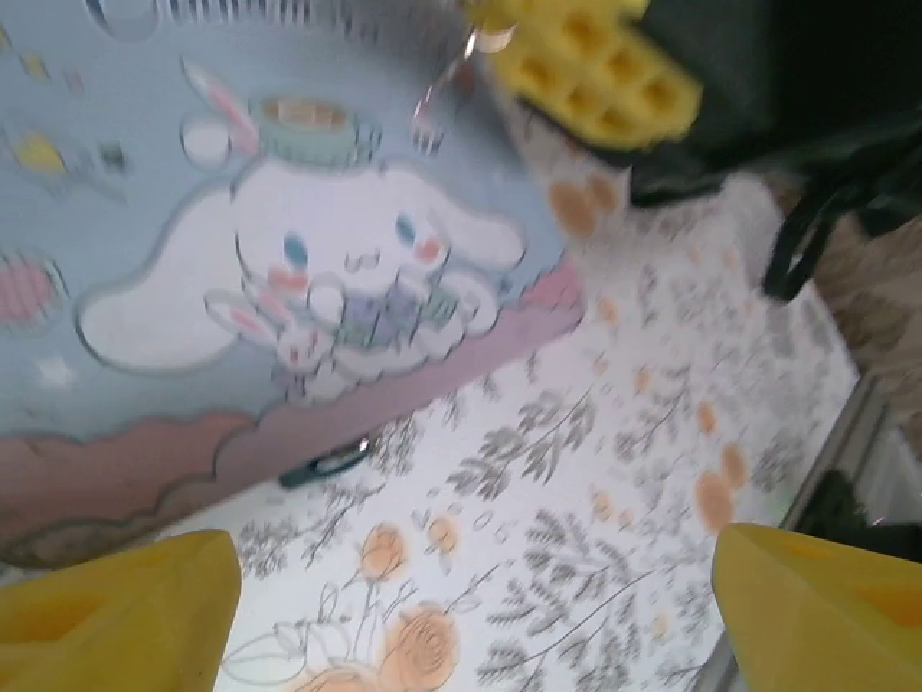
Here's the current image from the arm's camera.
Q: Where's the pale blue Cinnamoroll tin seen at <288, 245> relative to the claw, left or right?
A: Left.
Q: Is the pale blue Cinnamoroll tin seen at <288, 245> higher or lower than the gripper's aim point in the wrist camera, and by what distance? Report lengths in cm.
A: Up: 3.5 cm.
Q: What's the approach distance from the fingertips to the pale blue Cinnamoroll tin seen at <288, 245>? Report lengths in cm.
A: Around 6.0 cm.
